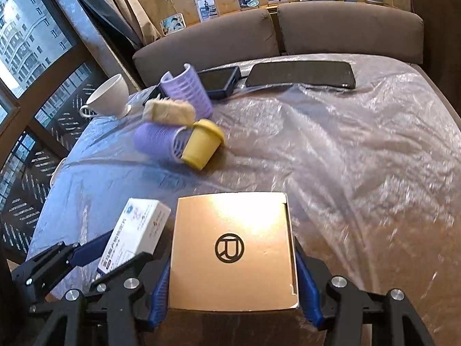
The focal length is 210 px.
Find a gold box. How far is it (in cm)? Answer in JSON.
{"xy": [233, 256], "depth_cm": 9.2}
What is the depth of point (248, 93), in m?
0.254
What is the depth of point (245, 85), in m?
0.262
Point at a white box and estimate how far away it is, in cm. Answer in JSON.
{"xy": [141, 222], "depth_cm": 15.3}
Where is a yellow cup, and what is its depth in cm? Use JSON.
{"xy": [206, 137], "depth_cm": 19.8}
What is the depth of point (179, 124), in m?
0.199
